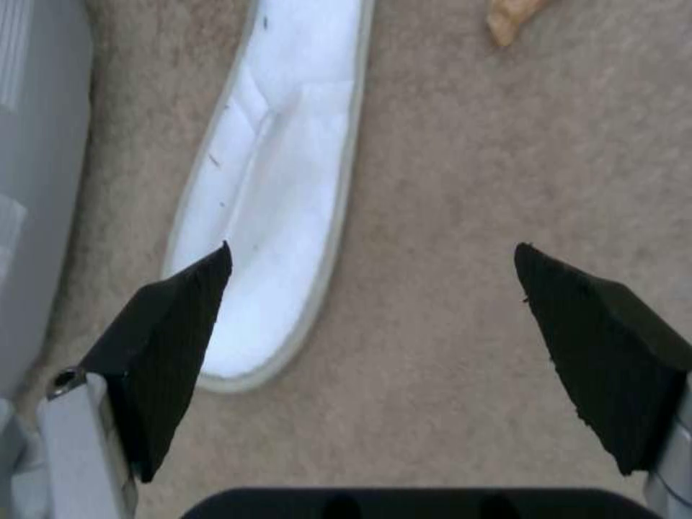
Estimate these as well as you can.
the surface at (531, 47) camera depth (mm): 253
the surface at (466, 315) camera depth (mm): 249
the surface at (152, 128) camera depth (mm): 281
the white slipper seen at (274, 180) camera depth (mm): 240
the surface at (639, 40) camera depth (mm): 246
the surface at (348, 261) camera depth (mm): 257
